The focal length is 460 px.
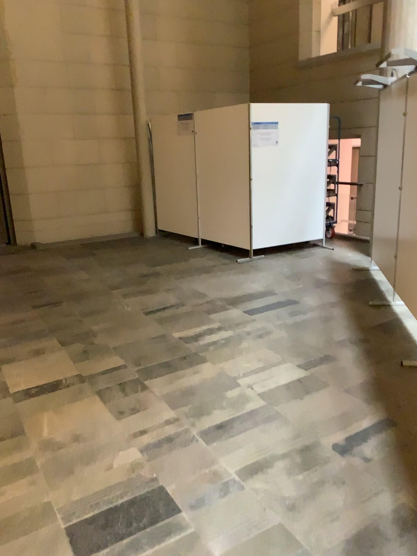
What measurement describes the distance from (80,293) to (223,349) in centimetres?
209

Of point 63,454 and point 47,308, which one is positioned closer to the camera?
point 63,454

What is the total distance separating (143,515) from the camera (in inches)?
76.1

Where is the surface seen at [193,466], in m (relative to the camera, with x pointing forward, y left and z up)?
(2.20, 0.08, -0.91)

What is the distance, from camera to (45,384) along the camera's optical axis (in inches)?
119

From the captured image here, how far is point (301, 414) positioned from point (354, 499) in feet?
2.12

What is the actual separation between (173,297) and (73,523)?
9.52 ft

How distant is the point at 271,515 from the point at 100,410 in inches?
47.9

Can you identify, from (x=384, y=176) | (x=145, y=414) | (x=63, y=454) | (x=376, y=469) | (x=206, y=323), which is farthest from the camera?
(x=384, y=176)

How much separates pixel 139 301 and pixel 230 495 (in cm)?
279

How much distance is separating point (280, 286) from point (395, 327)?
138cm

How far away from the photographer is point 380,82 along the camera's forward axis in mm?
3768

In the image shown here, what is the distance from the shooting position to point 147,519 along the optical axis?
1.91 metres

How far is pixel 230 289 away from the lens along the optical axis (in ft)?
15.9

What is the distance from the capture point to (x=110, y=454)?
7.61ft

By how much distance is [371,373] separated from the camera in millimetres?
3006

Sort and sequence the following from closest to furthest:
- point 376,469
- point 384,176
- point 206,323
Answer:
1. point 376,469
2. point 206,323
3. point 384,176

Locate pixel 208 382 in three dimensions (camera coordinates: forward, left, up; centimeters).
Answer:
(299, 1, -69)

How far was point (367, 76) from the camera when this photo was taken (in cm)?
393

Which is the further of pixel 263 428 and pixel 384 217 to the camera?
pixel 384 217

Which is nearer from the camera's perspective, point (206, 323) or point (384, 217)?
point (206, 323)

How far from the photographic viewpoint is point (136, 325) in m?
4.00

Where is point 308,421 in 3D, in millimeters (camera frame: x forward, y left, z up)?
(2523, -541, -792)
